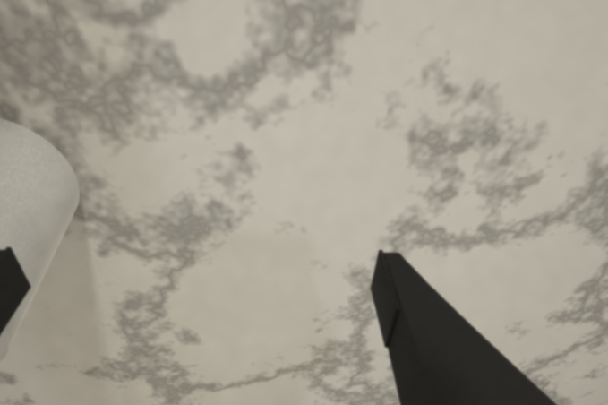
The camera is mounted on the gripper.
Question: How far must you still advance to be level with the spot at pixel x=36, y=86? Tell me briefly.
Answer: Still 6.5 centimetres.

Question: what's the side-to-side gap from the fingers to the spot at pixel x=376, y=340
Tell me briefly.
Answer: Just about 6.9 centimetres to the right.

Question: In the approach direction, what's the distance between the fingertips and the spot at pixel x=227, y=122? Tell me briefly.
Answer: Approximately 6.9 centimetres.

Question: sideways offset the spot at pixel x=36, y=86 vs gripper
Tell me briefly.
Answer: Maybe 5.7 centimetres to the left.

Question: Approach-axis distance from fingertips to the spot at pixel x=376, y=340, please. Tell me briefly.
Answer: Approx. 8.0 centimetres.

